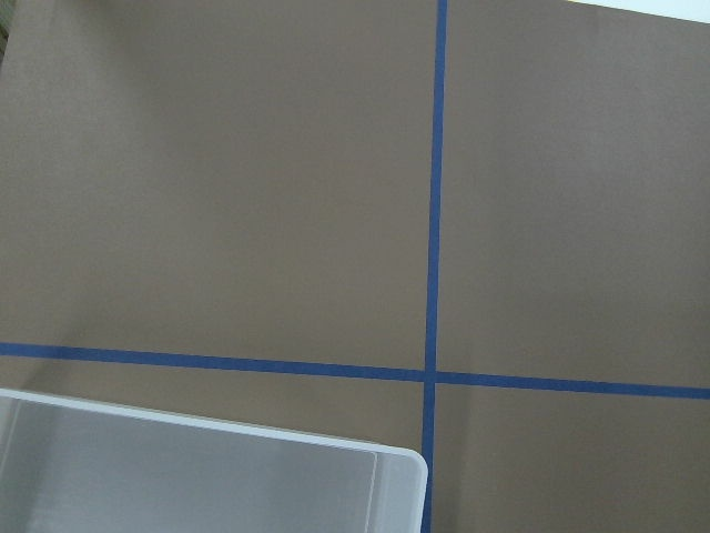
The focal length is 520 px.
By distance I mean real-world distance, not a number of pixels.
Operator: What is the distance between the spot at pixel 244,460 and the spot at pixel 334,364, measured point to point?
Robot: Somewhere around 10.5 cm.
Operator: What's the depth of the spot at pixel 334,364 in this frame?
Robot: It's about 44.4 cm away.
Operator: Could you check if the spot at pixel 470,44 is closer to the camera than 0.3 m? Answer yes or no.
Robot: No.
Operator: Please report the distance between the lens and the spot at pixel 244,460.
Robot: Maybe 41.9 cm.
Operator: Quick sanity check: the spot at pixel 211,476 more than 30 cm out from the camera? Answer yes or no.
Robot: Yes.
